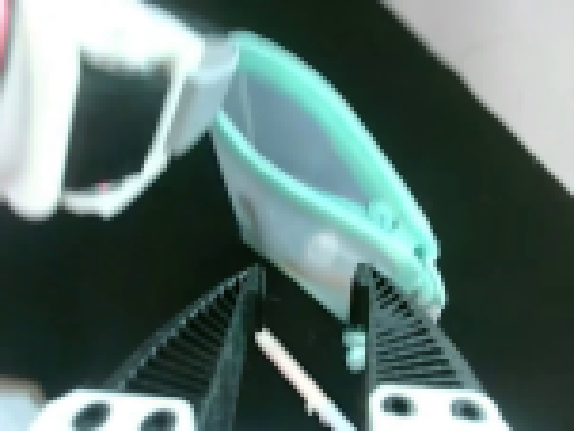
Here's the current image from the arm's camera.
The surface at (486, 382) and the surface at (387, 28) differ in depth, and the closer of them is the surface at (486, 382).
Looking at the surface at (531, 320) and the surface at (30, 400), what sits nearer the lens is the surface at (30, 400).
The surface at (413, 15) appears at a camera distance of 51.3 cm.
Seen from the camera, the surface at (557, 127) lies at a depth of 42.8 cm.
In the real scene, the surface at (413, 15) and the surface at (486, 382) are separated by 42.8 cm, point to point.
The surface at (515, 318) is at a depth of 37.0 cm.
